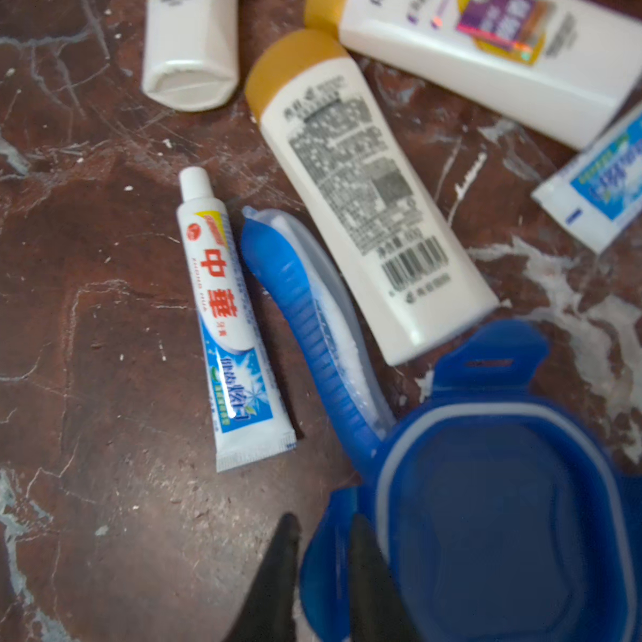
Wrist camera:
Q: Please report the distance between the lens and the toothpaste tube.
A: 13.0cm
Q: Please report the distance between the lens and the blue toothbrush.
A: 12.8cm
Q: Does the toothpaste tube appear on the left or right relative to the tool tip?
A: left
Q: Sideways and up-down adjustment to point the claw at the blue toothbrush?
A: left by 0.5cm, up by 3.4cm
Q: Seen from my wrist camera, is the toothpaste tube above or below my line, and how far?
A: up by 2.8cm
